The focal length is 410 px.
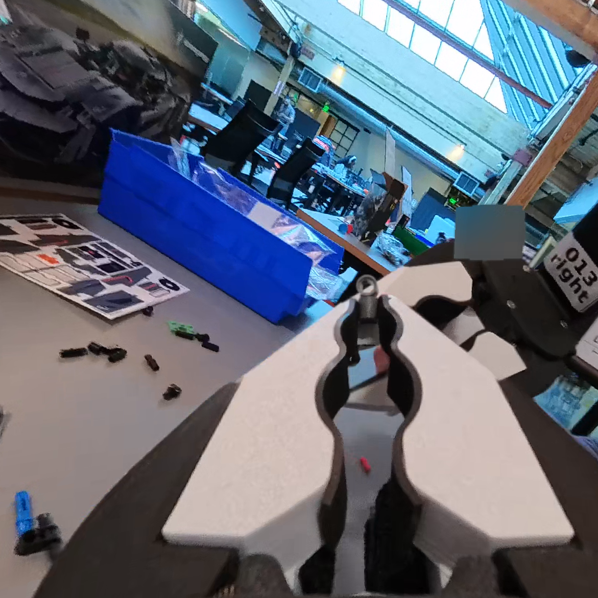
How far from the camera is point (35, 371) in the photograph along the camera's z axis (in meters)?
0.296

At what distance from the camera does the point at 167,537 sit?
0.210 ft

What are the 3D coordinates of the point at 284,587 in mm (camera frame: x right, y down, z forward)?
(-1, 40, 53)

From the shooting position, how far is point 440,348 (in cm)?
9.9

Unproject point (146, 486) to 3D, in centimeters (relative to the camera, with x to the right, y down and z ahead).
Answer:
(-2.5, 3.3, 7.4)

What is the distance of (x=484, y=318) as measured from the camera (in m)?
0.216

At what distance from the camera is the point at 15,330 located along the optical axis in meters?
0.325

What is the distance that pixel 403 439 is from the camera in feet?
0.243

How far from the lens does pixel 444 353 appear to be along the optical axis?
0.318 ft

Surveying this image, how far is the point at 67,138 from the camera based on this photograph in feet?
1.936

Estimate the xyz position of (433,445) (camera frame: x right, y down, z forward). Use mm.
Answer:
(26, 28, 72)

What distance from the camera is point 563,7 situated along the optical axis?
3403mm
